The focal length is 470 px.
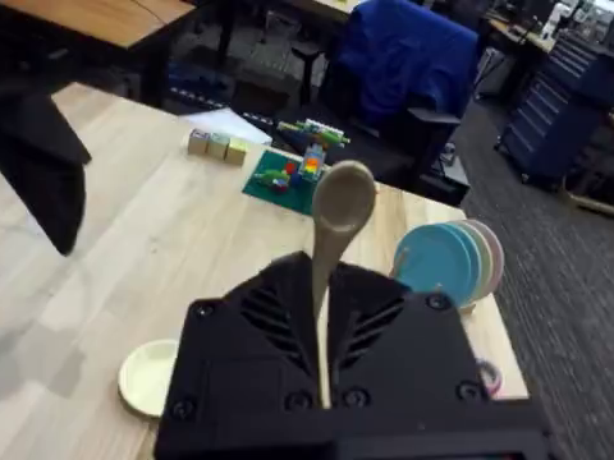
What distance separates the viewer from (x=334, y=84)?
1.996 m

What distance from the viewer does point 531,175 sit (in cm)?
355.5

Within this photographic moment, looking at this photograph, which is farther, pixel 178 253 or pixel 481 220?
pixel 481 220

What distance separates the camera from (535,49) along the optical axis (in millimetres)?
4240

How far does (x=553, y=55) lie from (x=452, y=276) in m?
3.679

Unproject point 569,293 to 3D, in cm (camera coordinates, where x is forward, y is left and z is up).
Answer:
(249.4, -141.6, -34.2)

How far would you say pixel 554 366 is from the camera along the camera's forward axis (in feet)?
6.503

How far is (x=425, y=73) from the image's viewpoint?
70.68 inches

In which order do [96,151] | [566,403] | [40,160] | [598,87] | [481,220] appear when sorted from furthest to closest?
1. [598,87]
2. [481,220]
3. [566,403]
4. [96,151]
5. [40,160]

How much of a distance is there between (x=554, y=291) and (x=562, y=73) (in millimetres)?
1805

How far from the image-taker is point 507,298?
228.0 cm

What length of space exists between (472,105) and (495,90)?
0.452 m

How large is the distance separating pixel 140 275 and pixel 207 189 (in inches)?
8.28

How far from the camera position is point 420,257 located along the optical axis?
1.981 ft

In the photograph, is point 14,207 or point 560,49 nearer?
point 14,207

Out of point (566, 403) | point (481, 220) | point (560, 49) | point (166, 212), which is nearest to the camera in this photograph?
point (166, 212)

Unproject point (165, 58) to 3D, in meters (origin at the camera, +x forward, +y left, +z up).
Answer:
(1.610, 0.485, 0.592)

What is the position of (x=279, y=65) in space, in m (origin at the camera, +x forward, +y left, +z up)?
(3.860, 0.227, 1.363)

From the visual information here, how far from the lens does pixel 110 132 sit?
746mm

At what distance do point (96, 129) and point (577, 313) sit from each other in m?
2.422

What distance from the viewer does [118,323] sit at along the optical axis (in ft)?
1.546

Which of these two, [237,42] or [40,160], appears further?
[237,42]

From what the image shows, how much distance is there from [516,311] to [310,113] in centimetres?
134.5
